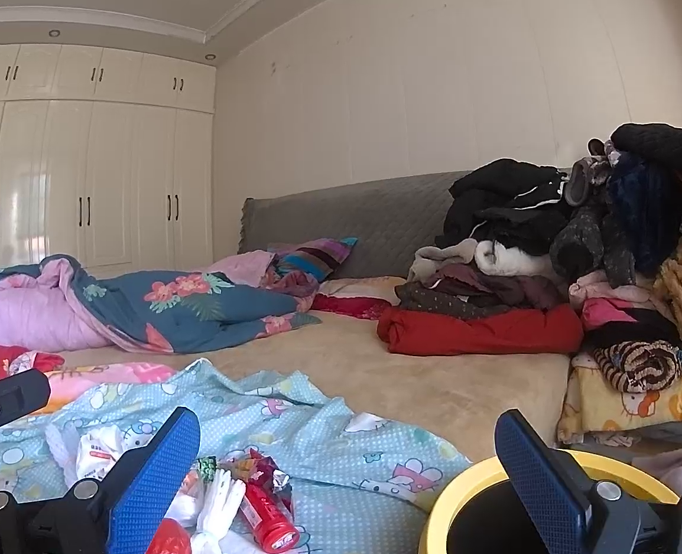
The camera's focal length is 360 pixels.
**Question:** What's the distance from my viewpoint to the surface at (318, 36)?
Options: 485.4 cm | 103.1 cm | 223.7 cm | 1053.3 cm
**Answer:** 223.7 cm

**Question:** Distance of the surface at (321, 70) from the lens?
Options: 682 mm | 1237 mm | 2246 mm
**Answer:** 2246 mm

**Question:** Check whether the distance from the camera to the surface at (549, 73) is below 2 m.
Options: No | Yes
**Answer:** Yes

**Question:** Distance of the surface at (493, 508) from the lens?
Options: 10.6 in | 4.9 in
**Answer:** 10.6 in

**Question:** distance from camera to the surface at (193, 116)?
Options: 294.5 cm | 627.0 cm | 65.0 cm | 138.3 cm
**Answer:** 294.5 cm

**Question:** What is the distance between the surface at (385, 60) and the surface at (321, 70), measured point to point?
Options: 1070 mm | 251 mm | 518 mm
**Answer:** 518 mm

